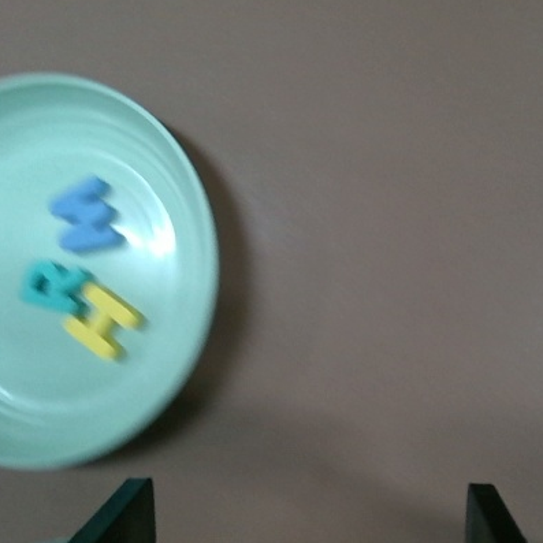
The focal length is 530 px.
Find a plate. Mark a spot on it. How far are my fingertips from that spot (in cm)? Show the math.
Where the fingertips would meet: pixel (311, 508), depth ≈ 16.4 cm
Plate: pixel (2, 383), depth ≈ 28.7 cm
Ahead = object depth − fingertip depth = 28.7 − 16.4 = 12.3 cm
Right of the fingertips ≈ -17.7 cm
Down from the fingertips ≈ -2.1 cm
Straight-line distance = √(ahead² + right² + down²) = √(12.3² + (-17.7)² + (-2.1)²) = 21.7 cm
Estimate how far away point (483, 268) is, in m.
0.264
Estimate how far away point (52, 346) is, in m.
0.285
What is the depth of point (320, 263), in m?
0.274
